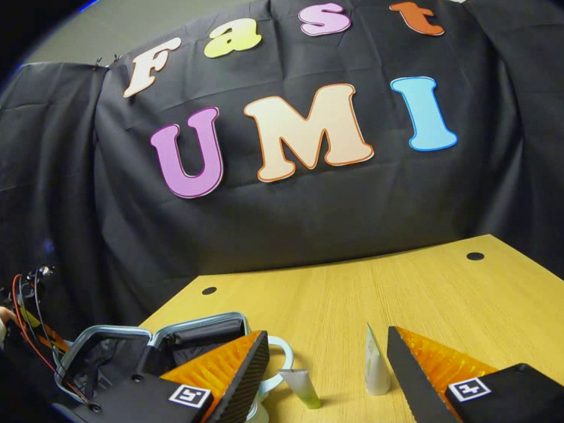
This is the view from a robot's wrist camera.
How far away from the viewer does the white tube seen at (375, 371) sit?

About 221 mm.

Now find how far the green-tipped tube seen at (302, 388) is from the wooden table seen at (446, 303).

About 361 mm.

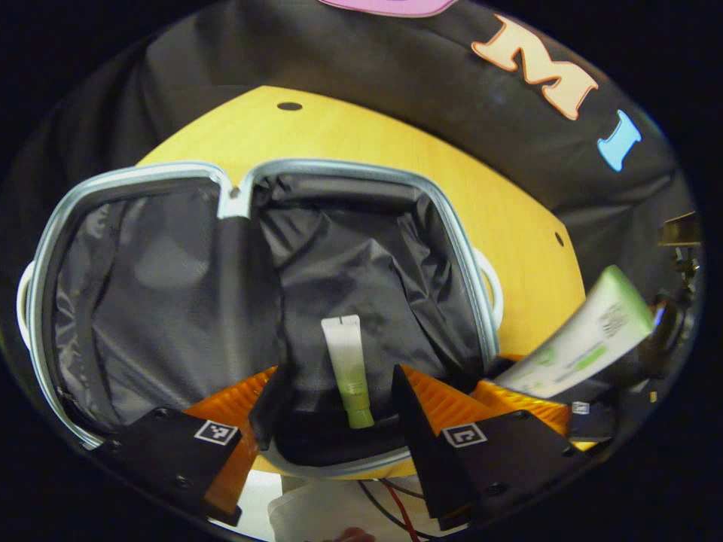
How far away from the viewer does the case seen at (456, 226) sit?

About 258 mm.

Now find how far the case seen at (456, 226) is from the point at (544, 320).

About 352 mm.

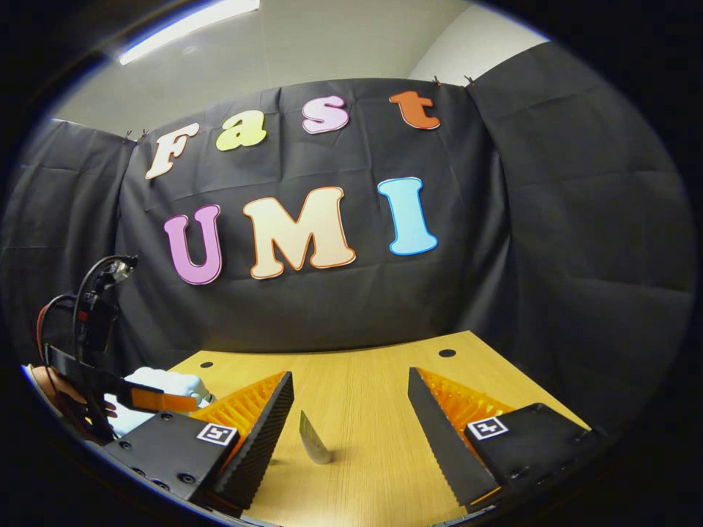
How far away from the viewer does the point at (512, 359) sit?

About 754 mm.

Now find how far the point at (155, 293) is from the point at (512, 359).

About 1530 mm.

